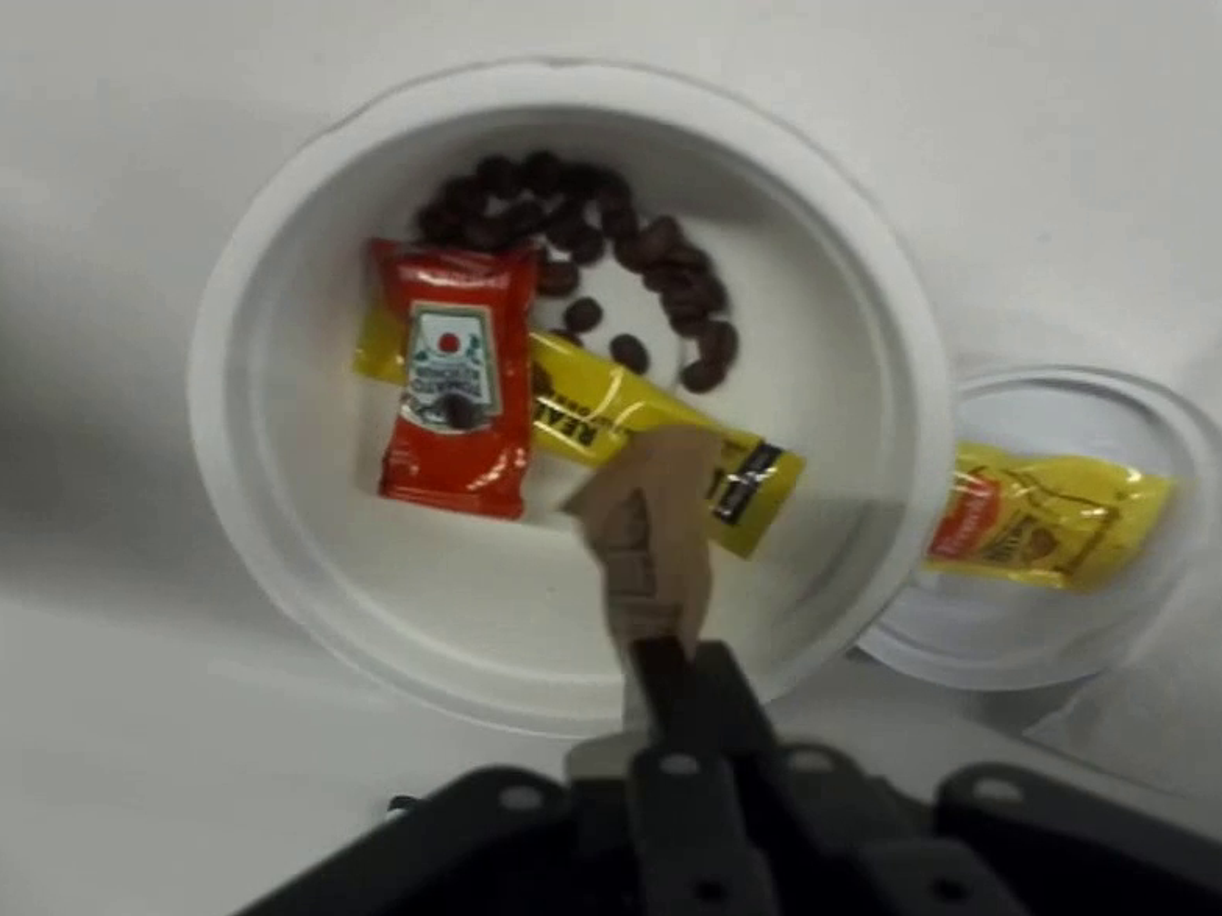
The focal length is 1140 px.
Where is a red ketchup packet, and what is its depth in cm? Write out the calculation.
Pixel: (461, 294)
Opposite edges: (445, 509), (454, 250)
Apparent size = √((454 - 445)² + (509 - 250)²) = 259 px
Real size ≈ 5.9 cm
Distance from the camera = focal length × real size / apparent size = 1140 × 5.9 / 259 = 26.0 cm
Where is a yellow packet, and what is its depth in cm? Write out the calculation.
Pixel: (1051, 517)
Opposite edges: (1040, 586), (1062, 456)
Apparent size = √((1062 - 1040)² + (586 - 456)²) = 132 px
Real size ≈ 3.2 cm
Distance from the camera = focal length × real size / apparent size = 1140 × 3.2 / 132 = 27.6 cm
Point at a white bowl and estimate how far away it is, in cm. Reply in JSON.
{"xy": [447, 598], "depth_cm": 27.4}
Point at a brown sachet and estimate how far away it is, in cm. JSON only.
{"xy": [662, 606], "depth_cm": 17.0}
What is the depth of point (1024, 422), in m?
0.25
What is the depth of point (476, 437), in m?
0.26
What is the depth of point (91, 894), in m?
0.44
